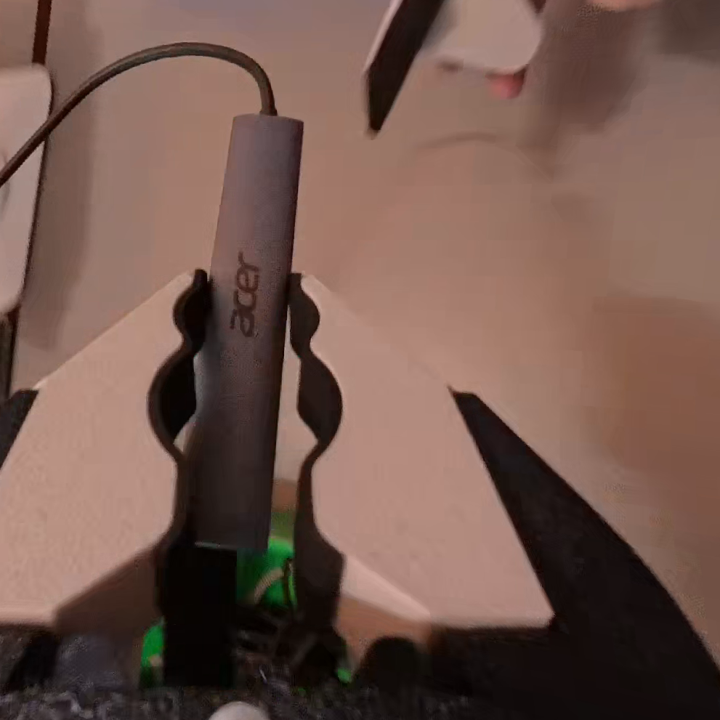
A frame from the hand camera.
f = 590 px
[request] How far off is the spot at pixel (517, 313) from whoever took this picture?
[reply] The spot at pixel (517, 313) sits about 33.9 centimetres away.
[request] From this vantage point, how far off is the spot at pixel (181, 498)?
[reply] It's about 7.4 centimetres away.
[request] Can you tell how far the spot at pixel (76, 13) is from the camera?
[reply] Roughly 47.6 centimetres.
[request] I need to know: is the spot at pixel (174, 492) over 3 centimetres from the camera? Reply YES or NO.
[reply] YES
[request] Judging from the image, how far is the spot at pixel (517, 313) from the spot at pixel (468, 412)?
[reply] Just about 25.2 centimetres.
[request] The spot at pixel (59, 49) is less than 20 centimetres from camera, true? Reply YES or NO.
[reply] NO
